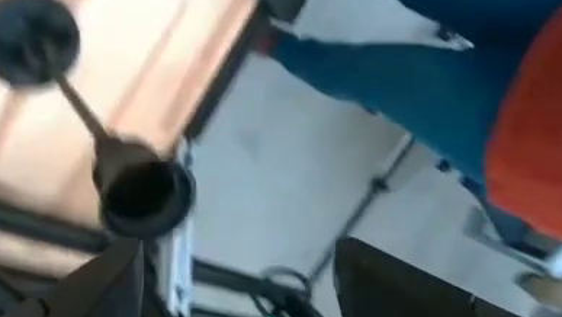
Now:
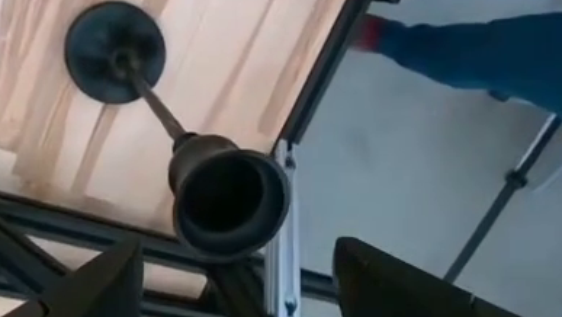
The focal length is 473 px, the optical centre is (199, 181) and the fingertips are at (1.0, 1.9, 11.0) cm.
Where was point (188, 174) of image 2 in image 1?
[115, 175]
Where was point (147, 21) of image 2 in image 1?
[64, 14]
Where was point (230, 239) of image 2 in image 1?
[142, 231]
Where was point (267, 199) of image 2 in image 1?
[178, 195]
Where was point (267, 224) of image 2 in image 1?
[173, 220]
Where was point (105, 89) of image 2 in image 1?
[17, 75]
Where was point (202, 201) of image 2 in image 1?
[122, 198]
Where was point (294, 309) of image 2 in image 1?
[184, 295]
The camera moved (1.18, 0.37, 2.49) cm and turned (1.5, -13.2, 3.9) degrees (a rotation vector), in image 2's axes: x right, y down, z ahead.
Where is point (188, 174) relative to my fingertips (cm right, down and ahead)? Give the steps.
Match in image 1: (115, 175)
Lens distortion: small
Without the rotation = (115, 175) rotated by (-1.5, 13.2, -3.9) degrees = (225, 189)
Disparity in x = 225 - 188 = 37 px
Pixels from centre = 225 - 199 = 26 px
Depth = (focal length * move right - pixels from centre * move ahead) / disparity = (473 * 1.18 - 26 * 2.49) / 37 = (558.14 - 64.74) / 37 = 493.4 / 37 = 13.3 cm
Right of the camera = (x - centre x) * depth / focal length = (188 - 199) * 13.3 / 473 = -0.3 cm
Down from the camera = (y - centre y) * depth / focal length = (174 - 181) * 13.3 / 473 = -0.2 cm
From the fingertips = (right, down, depth) - fingertips = (-0.3, -0.2, 13.3) - (1.0, 1.9, 11.0) = (-1.3, -2.1, 2.3) cm
Between the fingers? no
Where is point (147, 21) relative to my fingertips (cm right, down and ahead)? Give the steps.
Match in image 1: (64, 14)
Lens distortion: small
Without the rotation = (64, 14) rotated by (-1.5, 13.2, -3.9) degrees = (167, 40)
Disparity in x = 167 - 147 = 20 px
Pixels from centre = 167 - 199 = -32 px
Depth = (focal length * move right - pixels from centre * move ahead) / disparity = (473 * 1.18 - (-32) * 2.49) / 20 = (558.14 - (-79.68)) / 20 = 637.82 / 20 = 31.9 cm
Right of the camera = (x - centre x) * depth / focal length = (147 - 199) * 31.9 / 473 = -3.5 cm
Down from the camera = (y - centre y) * depth / focal length = (21 - 181) * 31.9 / 473 = -10.8 cm
From the fingertips = (right, down, depth) - fingertips = (-3.5, -10.8, 31.9) - (1.0, 1.9, 11.0) = (-4.5, -12.7, 20.9) cm
Between the fingers? no
